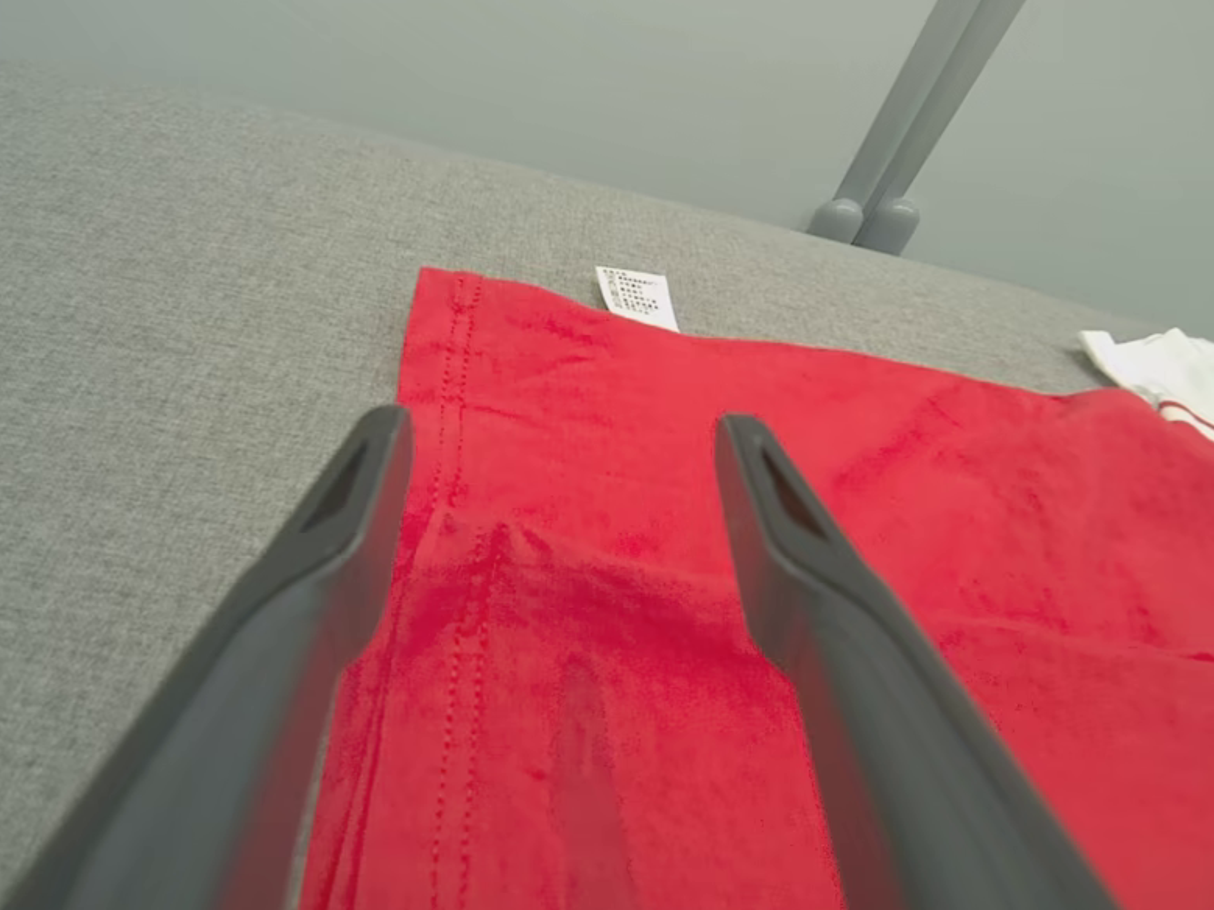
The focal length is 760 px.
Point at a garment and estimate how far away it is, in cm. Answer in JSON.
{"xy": [1208, 633], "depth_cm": 18.8}
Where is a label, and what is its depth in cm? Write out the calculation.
Location: (635, 290)
Edges: (598, 284), (672, 304)
Size in the image = sqrt((672 - 598)^2 + (304 - 284)^2) = 77 px
True size: about 2.5 cm
Distance = focal length * true size / size in the image = 760 * 2.5 / 77 = 24.7 cm
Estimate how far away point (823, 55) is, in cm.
53.4
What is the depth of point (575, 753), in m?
0.138
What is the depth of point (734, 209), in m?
0.617
